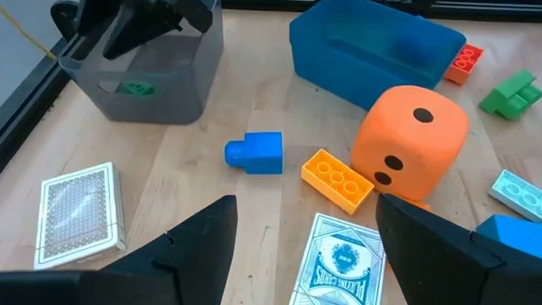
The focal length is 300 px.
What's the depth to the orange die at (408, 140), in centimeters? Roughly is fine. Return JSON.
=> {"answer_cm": 24}
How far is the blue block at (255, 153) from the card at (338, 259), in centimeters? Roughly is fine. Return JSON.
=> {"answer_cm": 12}
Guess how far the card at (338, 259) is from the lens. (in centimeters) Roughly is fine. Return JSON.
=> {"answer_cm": 25}
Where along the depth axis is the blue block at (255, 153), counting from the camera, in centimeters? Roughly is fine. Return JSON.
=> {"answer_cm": 30}
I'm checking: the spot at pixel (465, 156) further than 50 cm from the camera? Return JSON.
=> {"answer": false}
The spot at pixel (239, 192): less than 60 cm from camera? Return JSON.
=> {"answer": true}
